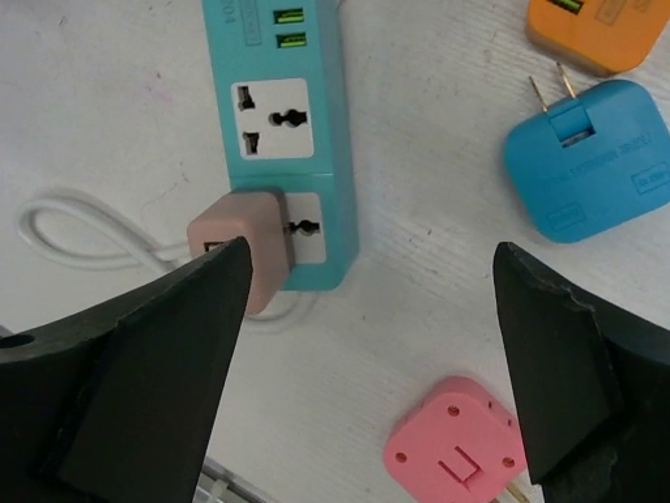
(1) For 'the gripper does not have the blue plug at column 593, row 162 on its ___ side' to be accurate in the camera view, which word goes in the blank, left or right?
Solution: Left
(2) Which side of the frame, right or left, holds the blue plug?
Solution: Right
